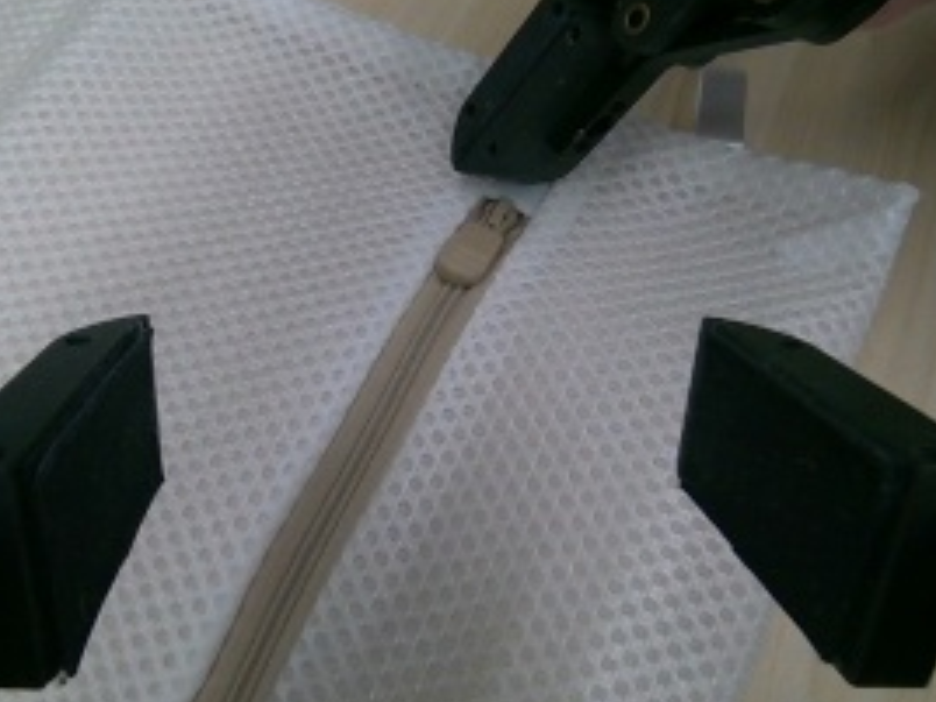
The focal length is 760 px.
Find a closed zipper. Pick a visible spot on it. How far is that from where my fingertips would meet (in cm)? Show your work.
Where the fingertips would meet: at (438, 414), depth ≈ 11.4 cm
Closed zipper: at (333, 504), depth ≈ 14.7 cm
Forward = object depth − fingertip depth = 14.7 − 11.4 = 3.3 cm
Right of the fingertips ≈ -1.7 cm
Down from the fingertips ≈ 2.0 cm
Straight-line distance = √(forward² + right² + down²) = √(3.3² + (-1.7)² + 2.0²) = 4.2 cm
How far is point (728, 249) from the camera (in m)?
0.172
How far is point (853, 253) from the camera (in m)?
0.171
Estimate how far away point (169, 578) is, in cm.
14.1
